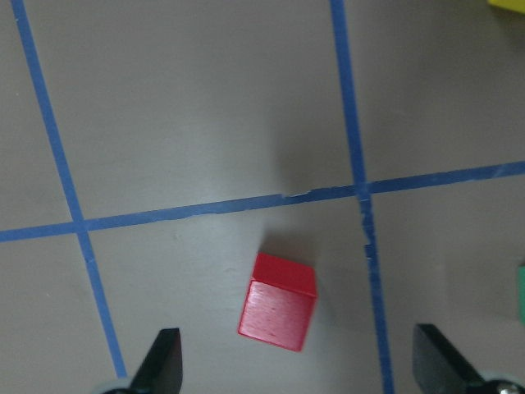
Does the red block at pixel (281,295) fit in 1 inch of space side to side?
no
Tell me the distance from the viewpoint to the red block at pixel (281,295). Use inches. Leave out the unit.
9.9
